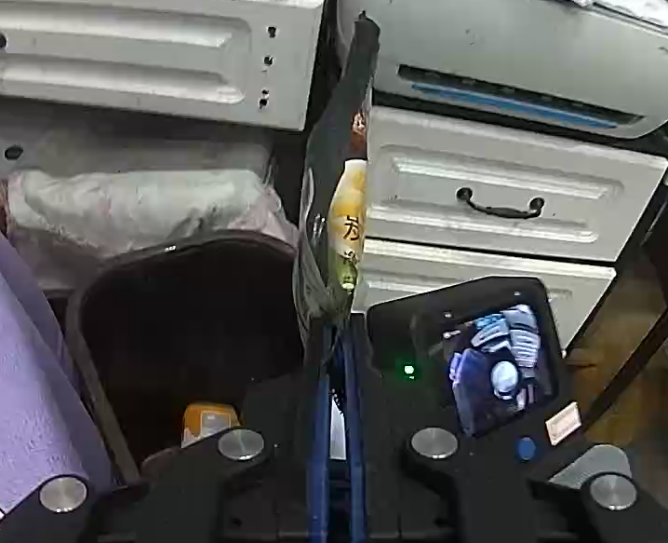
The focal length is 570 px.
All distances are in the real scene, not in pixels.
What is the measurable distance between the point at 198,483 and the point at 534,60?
0.52 m

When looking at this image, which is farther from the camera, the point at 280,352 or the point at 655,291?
the point at 655,291

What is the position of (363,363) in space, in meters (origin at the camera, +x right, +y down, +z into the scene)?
(0.005, 0.016, 0.101)

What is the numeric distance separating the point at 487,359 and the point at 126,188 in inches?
20.54

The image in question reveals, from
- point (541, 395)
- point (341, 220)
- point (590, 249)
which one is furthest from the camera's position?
point (590, 249)

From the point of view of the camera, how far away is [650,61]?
0.48 metres

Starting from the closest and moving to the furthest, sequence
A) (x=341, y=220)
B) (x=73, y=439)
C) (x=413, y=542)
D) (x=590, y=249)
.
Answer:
(x=413, y=542)
(x=341, y=220)
(x=73, y=439)
(x=590, y=249)

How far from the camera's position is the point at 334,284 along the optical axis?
4.37 inches

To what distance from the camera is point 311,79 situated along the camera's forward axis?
0.54m

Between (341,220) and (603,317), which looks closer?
(341,220)

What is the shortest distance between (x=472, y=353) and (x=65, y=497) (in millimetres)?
168

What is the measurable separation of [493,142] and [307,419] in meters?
0.56

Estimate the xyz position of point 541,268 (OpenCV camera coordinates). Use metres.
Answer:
(0.269, 0.001, 0.713)

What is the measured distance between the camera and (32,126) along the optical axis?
724 millimetres

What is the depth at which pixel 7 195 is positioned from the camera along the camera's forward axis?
63.4cm

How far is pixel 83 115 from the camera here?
74.1 centimetres

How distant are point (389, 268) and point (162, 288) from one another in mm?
315

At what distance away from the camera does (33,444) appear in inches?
6.24

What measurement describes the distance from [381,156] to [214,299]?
236mm

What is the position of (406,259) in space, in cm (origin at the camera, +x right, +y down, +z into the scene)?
(8.8, -1.4, 70.0)

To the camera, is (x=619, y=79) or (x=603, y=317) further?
(x=603, y=317)

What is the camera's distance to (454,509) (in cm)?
6.9

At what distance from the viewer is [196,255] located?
1.585 feet
